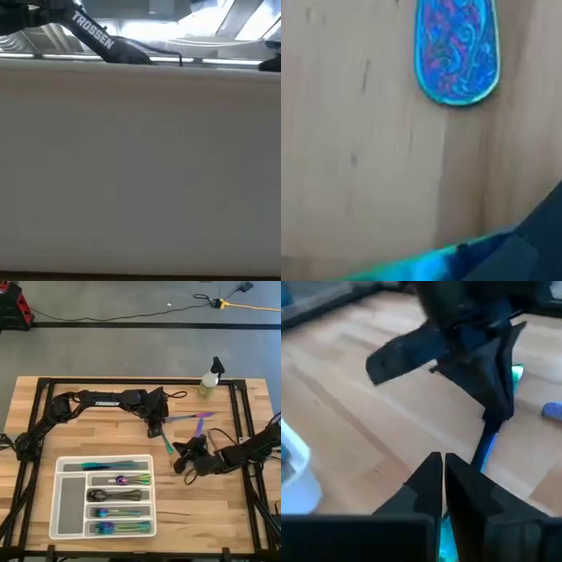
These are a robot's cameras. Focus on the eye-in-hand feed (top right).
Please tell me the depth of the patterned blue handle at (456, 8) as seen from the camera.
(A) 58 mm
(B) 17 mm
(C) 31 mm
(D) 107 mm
D
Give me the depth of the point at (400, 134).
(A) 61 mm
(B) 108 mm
B
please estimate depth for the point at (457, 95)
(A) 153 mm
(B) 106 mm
B
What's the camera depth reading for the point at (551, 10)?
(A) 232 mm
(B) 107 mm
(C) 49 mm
B
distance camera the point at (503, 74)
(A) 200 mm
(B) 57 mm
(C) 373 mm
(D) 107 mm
D
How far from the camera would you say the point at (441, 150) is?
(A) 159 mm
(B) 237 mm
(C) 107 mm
C
